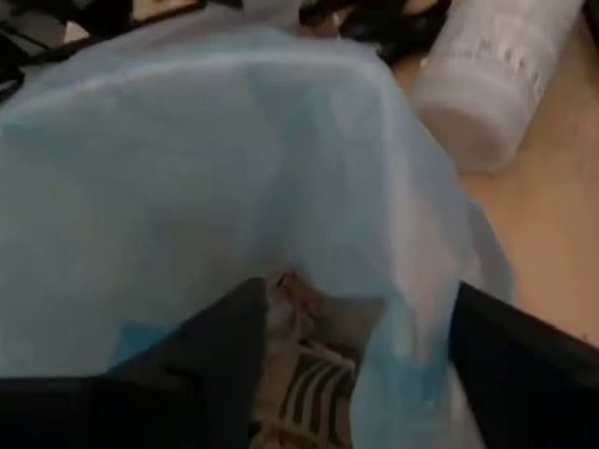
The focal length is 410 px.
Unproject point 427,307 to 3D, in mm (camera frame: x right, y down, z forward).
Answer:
(30, 19, 94)

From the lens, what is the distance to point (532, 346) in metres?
0.066

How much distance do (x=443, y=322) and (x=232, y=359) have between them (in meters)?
0.053

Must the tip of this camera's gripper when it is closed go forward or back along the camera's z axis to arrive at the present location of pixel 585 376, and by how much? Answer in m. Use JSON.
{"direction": "back", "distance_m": 0.052}

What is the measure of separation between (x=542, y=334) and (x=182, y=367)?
0.062 m

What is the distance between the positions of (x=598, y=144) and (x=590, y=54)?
0.343 ft

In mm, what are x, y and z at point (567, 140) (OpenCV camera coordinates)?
(260, -82, 383)

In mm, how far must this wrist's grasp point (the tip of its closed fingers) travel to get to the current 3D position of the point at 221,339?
46

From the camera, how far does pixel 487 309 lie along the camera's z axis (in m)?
0.082

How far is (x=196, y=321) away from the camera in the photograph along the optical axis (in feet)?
0.259

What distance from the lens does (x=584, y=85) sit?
0.395 metres

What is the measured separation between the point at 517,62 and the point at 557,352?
1.061ft

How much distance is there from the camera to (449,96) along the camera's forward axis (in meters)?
0.324

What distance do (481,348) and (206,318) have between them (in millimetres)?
55

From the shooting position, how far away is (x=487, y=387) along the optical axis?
0.079 m

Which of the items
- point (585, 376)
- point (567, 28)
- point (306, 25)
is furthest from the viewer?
point (306, 25)

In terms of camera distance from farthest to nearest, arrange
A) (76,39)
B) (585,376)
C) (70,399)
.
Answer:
(76,39)
(585,376)
(70,399)

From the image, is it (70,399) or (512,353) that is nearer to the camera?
(70,399)

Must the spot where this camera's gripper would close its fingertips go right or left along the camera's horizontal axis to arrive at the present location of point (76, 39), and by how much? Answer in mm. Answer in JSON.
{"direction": "left", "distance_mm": 371}

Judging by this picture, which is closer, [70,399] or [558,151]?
[70,399]

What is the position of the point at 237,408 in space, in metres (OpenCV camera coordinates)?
(-0.012, 0.036, 0.080)

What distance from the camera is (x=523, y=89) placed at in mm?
320

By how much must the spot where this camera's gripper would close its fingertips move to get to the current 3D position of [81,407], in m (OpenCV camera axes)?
(-0.034, -0.002, -0.072)

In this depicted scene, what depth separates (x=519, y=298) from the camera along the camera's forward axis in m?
0.350

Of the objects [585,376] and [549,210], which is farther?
[549,210]

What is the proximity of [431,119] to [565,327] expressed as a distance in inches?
8.27

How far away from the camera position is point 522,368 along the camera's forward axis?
0.067 metres
